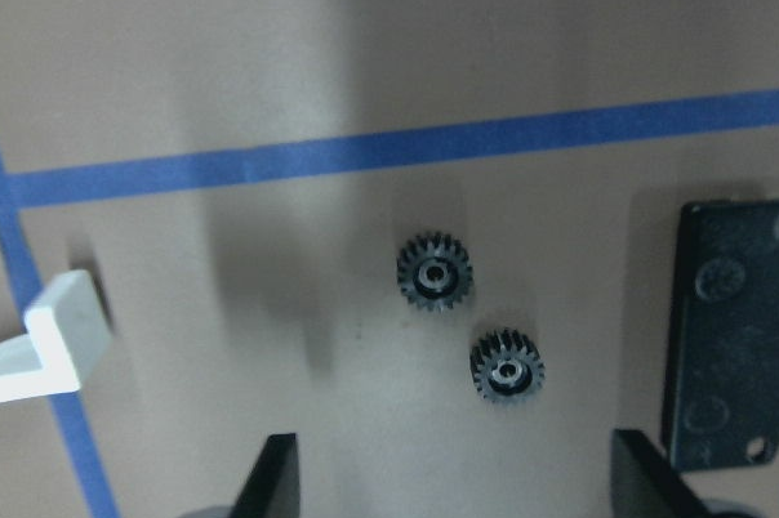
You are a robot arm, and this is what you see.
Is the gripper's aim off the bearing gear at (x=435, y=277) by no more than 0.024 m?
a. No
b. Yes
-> a. No
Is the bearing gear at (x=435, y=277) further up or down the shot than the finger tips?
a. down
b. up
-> b. up
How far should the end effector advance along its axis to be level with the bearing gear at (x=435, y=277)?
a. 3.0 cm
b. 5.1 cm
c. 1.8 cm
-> c. 1.8 cm
